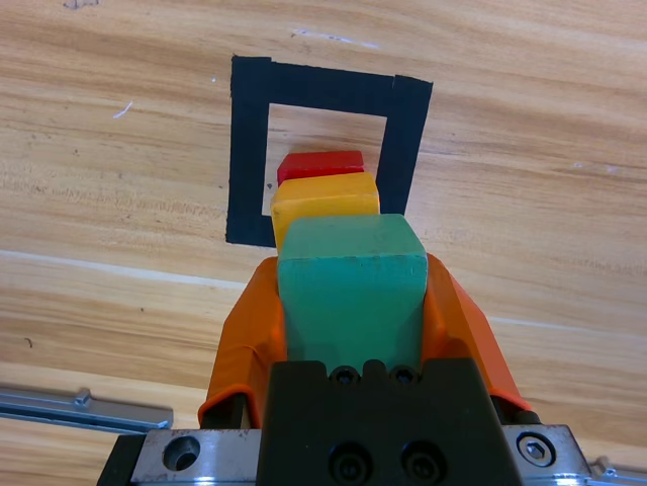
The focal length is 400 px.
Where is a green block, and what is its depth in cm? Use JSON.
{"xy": [351, 270], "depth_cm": 11.3}
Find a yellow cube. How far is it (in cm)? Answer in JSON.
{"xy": [345, 194], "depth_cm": 14.5}
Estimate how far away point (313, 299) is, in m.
0.12
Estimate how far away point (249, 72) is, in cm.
20.3
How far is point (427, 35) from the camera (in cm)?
19.3
